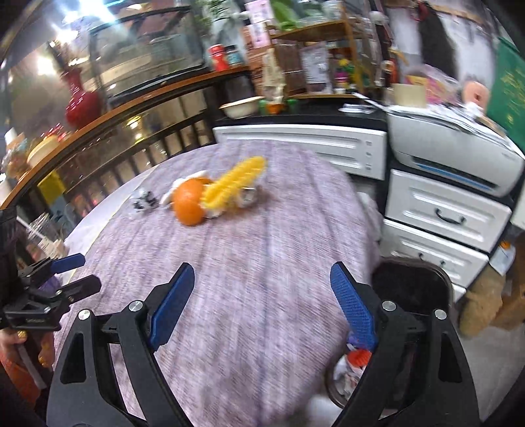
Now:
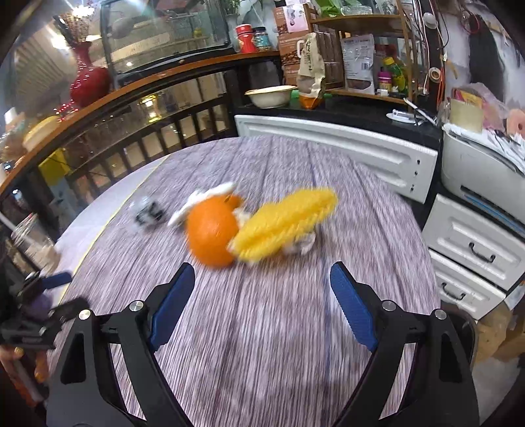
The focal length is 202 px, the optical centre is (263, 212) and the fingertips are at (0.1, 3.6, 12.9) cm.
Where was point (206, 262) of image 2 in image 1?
[186, 224]
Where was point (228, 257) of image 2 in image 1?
[200, 214]
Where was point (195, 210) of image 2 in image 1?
[178, 189]
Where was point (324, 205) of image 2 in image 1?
[255, 167]
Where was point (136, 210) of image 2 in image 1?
[135, 198]
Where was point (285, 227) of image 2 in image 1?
[232, 183]
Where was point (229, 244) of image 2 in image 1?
[199, 201]
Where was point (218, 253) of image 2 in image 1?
[194, 212]
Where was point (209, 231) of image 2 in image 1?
[187, 197]
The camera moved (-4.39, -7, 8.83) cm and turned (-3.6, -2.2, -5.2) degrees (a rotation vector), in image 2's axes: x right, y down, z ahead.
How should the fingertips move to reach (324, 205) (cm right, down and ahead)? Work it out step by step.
In image 1: (255, 167)
Lens distortion: small
Corrected for the turn = (255, 167) rotated by (3.6, 2.2, 5.2) degrees = (267, 153)
Disparity in x = 267 - 324 = -57 px
Pixels from centre = 267 - 263 = 4 px
Depth = (focal length × move right - pixels from centre × move ahead) / disparity = (202 × (-4.39) - 4 × 8.83) / (-57) = (-886.78 - 35.32) / (-57) = -922.1 / (-57) = 16.2 cm
Right of the camera = (x - centre x) × depth / focal length = (324 - 263) × 16.2 / 202 = 4.9 cm
Down from the camera = (y - centre y) × depth / focal length = (205 - 212) × 16.2 / 202 = -0.6 cm
Offset = (right, down, depth) - fingertips = (4.9, -0.6, 16.2) - (0.1, 3.6, 12.9) = (4.8, -4.2, 3.3) cm
Between the fingers? no
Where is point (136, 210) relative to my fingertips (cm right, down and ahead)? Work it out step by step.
In image 1: (135, 198)
Lens distortion: too large to triangulate
Depth ≈ 26.5 cm
Right of the camera ≈ -19.4 cm
Down from the camera ≈ -0.3 cm
Offset = (right, down, depth) - fingertips = (-19.4, -0.3, 26.5) - (0.1, 3.6, 12.9) = (-19.5, -3.9, 13.6) cm
Between the fingers? no
